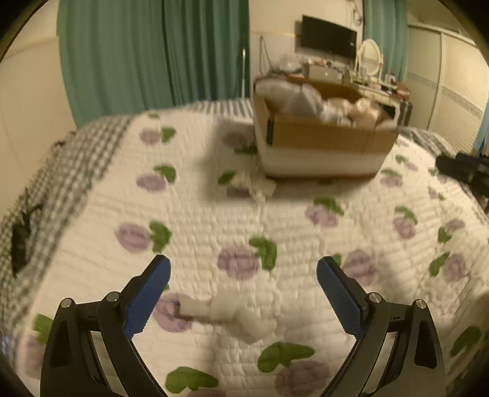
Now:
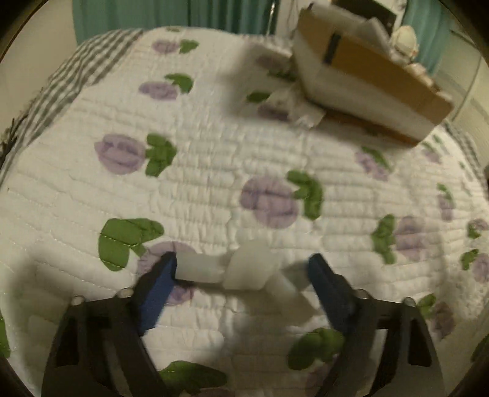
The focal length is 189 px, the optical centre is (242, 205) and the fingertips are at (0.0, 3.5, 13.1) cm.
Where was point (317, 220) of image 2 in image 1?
[272, 270]
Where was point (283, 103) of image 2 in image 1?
[242, 183]
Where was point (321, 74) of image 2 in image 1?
[267, 153]
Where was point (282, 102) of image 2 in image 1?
[241, 183]
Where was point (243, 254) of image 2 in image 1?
[219, 296]
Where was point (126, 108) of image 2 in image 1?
[130, 201]
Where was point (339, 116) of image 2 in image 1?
[292, 179]
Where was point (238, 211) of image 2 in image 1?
[216, 271]
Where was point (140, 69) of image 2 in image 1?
[133, 162]
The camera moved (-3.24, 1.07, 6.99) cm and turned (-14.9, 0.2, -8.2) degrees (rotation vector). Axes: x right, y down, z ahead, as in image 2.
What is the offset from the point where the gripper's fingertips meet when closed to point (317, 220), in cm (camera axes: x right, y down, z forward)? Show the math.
Same point in image 1: (272, 270)
Lens distortion: small
With the camera's turn undone = (272, 270) rotated by (14.9, -0.2, 8.2) degrees = (264, 222)
Parallax in x = 264 − 317 = -53 px
Pixels from centre = 264 − 242 = 22 px
Depth = (focal length × move right − pixels from centre × move ahead) ÷ parallax = (189 × (-3.24) − 22 × 6.99) ÷ (-53) = (-612.36 − 153.78) ÷ (-53) = -766.14 ÷ (-53) = 14.5 cm
Right of the camera ≈ 6.1 cm
Down from the camera ≈ 1.2 cm
From the fingertips = (right, down, depth) − fingertips = (6.1, 1.2, 14.5) − (0.0, 3.5, 13.1) = (6.1, -2.3, 1.4) cm
Is that point where the fingertips would close? no
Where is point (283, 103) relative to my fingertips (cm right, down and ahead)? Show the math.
Same point in image 1: (242, 183)
Lens distortion: too large to triangulate
Depth by eye ≈ 16.7 cm
Right of the camera ≈ 4.1 cm
Down from the camera ≈ -10.3 cm
From the fingertips = (right, down, depth) − fingertips = (4.1, -10.3, 16.7) − (0.0, 3.5, 13.1) = (4.1, -13.8, 3.6) cm
Is that point where the fingertips would close? no
